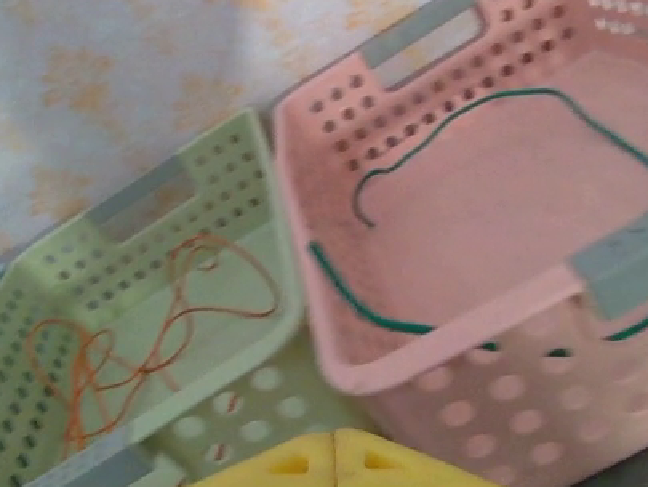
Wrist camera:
what depth is the spot at pixel [628, 268] at
Report lengths in mm. 134 millimeters.
what depth is the spot at pixel [311, 53] at
Report lengths in mm. 422 millimeters.
what depth is the spot at pixel [87, 74] at
Report lengths in mm. 434 millimeters.
